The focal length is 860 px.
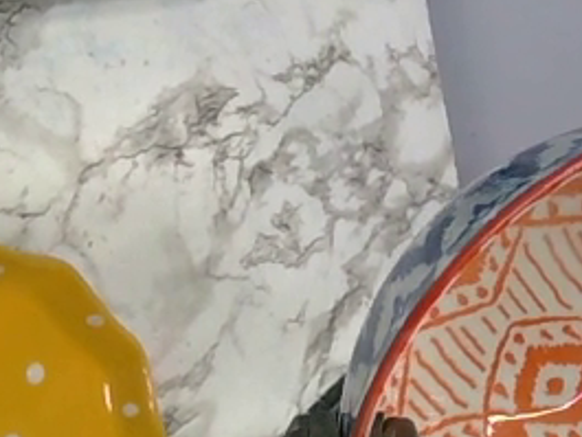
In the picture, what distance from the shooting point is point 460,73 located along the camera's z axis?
0.79m

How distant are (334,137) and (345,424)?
497mm

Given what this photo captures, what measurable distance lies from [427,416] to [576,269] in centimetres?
4.3

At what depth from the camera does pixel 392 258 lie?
0.68 metres

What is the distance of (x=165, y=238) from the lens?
1.529 feet

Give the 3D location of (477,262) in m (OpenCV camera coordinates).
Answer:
(0.037, 0.009, 0.168)

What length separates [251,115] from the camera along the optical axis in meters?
0.54

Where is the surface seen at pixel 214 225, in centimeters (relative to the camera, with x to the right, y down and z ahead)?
(-4.2, 0.5, 50.0)

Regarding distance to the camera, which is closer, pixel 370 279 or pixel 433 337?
pixel 433 337

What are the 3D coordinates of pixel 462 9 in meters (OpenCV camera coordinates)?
(0.152, -0.182, 0.769)

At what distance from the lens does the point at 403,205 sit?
0.70m

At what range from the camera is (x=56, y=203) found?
0.41 metres

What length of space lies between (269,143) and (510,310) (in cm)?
38.5

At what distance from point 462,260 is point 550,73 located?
0.67 metres

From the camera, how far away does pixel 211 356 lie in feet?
1.60

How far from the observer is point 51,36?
1.359 ft

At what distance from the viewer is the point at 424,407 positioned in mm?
173

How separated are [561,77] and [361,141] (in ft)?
0.71

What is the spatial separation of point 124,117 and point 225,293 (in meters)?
0.12
